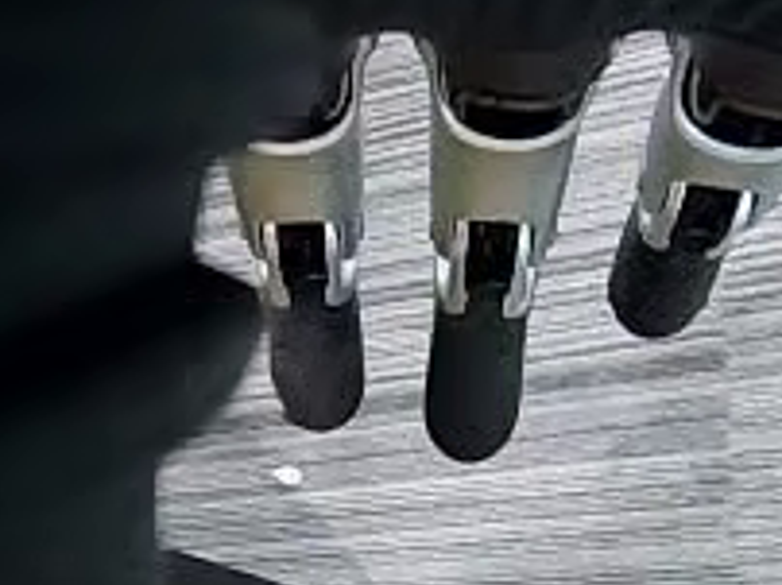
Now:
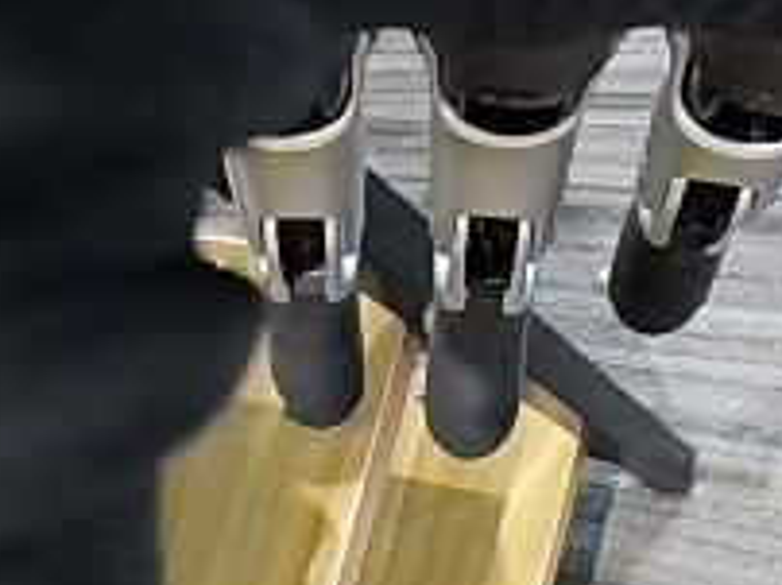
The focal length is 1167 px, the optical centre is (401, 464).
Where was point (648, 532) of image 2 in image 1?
out of view
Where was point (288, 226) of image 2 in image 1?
on the gripper
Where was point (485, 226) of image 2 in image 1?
on the gripper
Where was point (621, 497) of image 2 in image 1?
out of view
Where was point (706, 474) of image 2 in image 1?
out of view
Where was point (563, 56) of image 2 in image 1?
on the gripper
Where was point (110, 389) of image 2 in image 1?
on the gripper
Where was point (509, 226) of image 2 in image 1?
on the gripper
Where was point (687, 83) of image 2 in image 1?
on the gripper
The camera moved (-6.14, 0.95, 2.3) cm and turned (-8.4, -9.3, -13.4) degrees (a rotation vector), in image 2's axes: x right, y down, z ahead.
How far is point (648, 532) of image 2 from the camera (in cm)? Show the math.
Same point in image 1: out of view, so can't triangulate
Depth by eye: about 63.0 cm
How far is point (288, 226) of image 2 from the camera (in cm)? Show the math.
Same point in image 1: it moves with the camera, so can't triangulate
Depth by eye: about 13.6 cm
